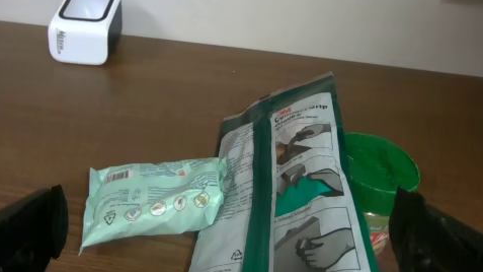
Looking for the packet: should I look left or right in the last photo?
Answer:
left
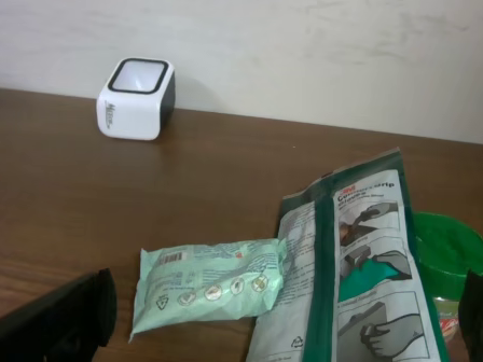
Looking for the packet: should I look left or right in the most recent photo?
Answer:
right
